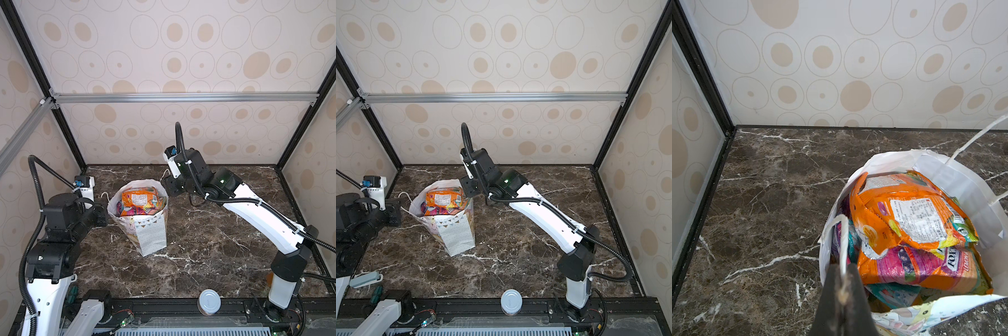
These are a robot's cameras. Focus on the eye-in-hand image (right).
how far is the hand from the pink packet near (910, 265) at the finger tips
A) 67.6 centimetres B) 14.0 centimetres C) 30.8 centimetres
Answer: B
